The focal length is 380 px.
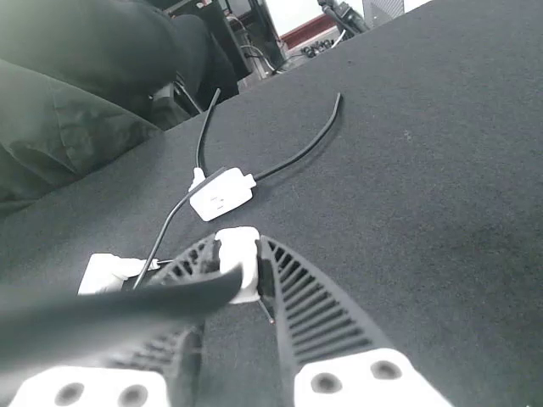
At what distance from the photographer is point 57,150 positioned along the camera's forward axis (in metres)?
0.448

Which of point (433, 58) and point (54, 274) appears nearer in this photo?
point (433, 58)

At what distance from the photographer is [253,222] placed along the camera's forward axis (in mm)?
318

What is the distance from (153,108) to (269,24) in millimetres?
1071

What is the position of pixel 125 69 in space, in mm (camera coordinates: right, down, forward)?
(-174, -158, 475)

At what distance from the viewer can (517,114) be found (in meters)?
0.275

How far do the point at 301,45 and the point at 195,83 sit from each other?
79.2cm

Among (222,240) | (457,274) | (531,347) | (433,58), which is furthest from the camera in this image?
(433,58)

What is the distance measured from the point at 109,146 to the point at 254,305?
0.297 meters

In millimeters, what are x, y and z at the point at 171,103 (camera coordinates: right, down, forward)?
(-124, -125, 504)

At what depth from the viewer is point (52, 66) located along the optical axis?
1.353ft

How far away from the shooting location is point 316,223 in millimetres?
292

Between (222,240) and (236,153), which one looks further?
(236,153)

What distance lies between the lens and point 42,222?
1.477 ft

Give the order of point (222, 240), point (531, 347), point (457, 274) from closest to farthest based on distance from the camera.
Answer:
1. point (222, 240)
2. point (531, 347)
3. point (457, 274)

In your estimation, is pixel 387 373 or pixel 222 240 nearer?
pixel 387 373

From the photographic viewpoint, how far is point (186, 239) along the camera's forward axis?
33.7cm

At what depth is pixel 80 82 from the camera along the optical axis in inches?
17.16

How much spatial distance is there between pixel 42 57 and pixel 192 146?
0.180 metres

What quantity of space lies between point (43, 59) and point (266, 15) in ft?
3.769

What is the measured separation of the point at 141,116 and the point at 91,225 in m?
0.158

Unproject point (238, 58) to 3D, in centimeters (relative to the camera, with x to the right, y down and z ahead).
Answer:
(-9.3, -46.9, 128.9)

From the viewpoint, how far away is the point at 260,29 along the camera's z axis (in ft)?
4.741
